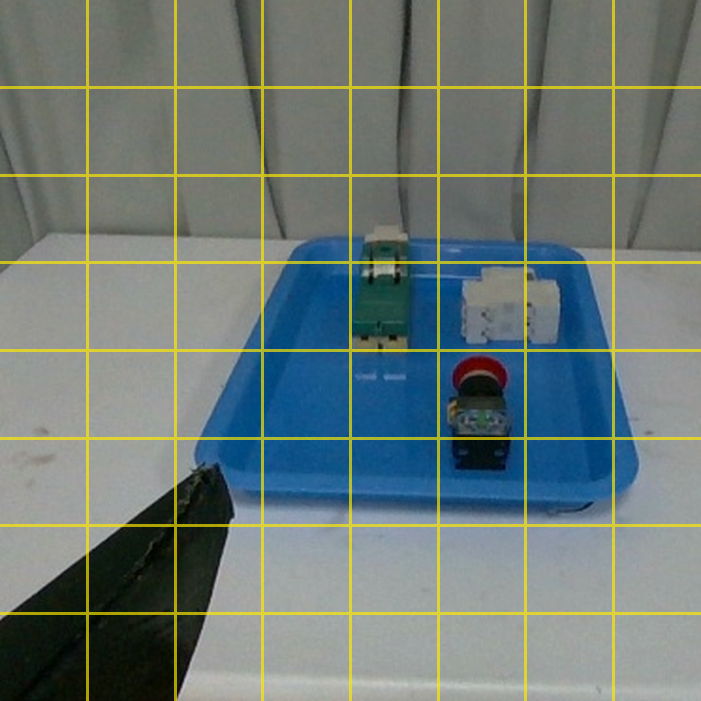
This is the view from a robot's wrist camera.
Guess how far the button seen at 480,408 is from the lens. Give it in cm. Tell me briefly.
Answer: The button seen at 480,408 appears at a camera distance of 47.8cm.
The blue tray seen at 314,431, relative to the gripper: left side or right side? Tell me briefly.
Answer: The lateral correction needed for the blue tray seen at 314,431 is to the left.
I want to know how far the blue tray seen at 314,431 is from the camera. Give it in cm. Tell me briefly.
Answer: The estimated depth of the blue tray seen at 314,431 from the camera is 50.9cm.
